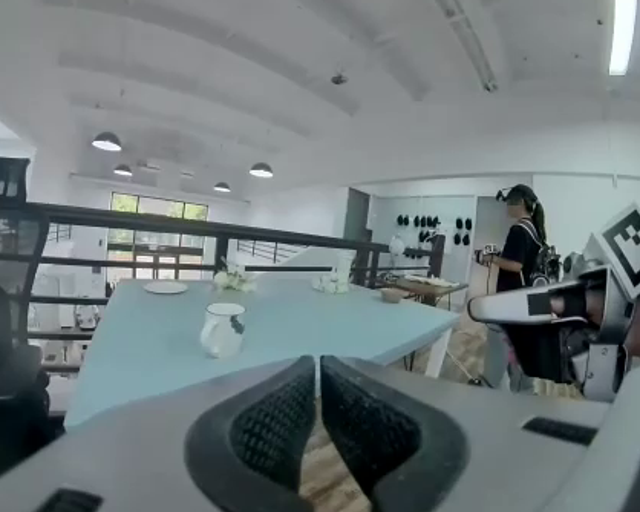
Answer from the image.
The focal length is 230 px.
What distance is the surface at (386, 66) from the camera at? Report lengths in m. Approx. 2.598 meters.
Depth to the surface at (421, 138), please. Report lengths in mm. Approx. 3246 millimeters.
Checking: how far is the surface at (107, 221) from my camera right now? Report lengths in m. Approx. 0.764 meters.
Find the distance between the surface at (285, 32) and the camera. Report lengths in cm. Approx. 233.1 centimeters.
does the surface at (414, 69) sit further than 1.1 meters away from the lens Yes.
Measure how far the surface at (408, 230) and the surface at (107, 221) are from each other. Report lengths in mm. Approx. 5596 millimeters.
